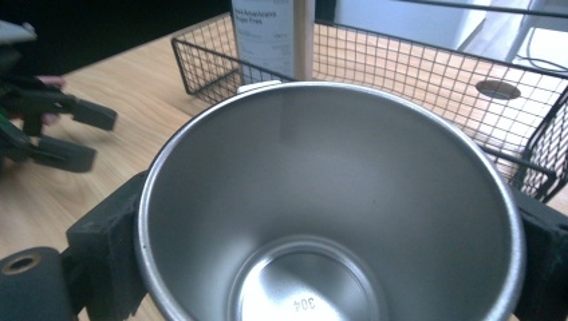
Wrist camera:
(1) please estimate depth for pixel (457,230)
1: 7.9 cm
2: 14.9 cm
Solution: 1: 7.9 cm
(2) Which is further into the scene, pixel (490,87) or pixel (504,230)?
1: pixel (504,230)
2: pixel (490,87)
Solution: 2: pixel (490,87)
(3) How far does pixel (339,178) lie from the point of view of this shot?
1: 22.1 cm
2: 10.8 cm
Solution: 2: 10.8 cm
(4) What's the range from the camera to pixel (24,137)?
1: 22.1 cm
2: 44.2 cm
Solution: 1: 22.1 cm
(5) Find the depth of pixel (497,210).
1: 6.7 cm
2: 14.7 cm
Solution: 1: 6.7 cm
(6) Based on this photo, what's the distance between pixel (490,87) and pixel (24,137)?
1: 70.8 cm
2: 49.9 cm
Solution: 2: 49.9 cm
